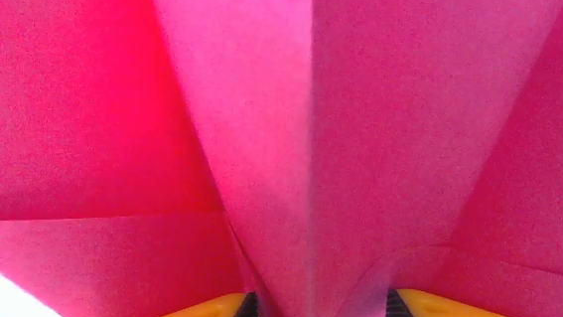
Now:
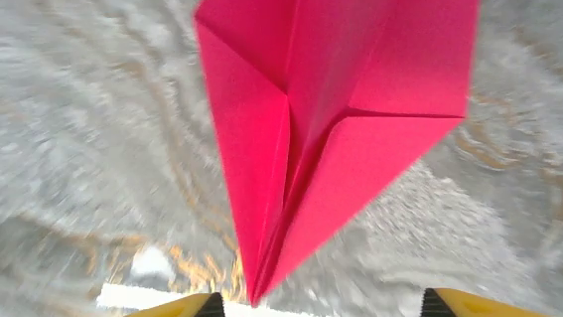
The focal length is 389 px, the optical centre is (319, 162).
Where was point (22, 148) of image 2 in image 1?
out of view
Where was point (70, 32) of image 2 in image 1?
out of view
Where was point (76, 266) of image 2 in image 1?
out of view
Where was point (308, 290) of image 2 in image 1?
out of view
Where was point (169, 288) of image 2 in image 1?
out of view
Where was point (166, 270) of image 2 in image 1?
out of view
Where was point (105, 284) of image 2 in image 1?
out of view
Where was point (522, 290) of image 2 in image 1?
out of view
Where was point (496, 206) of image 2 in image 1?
out of view
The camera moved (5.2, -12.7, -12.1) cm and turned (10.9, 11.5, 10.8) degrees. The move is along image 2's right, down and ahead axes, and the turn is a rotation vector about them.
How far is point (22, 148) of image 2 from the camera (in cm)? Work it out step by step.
Same point in image 1: out of view, so can't triangulate
Depth: about 17.4 cm
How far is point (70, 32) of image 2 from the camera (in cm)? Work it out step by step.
Same point in image 1: out of view, so can't triangulate
Depth: about 16.6 cm
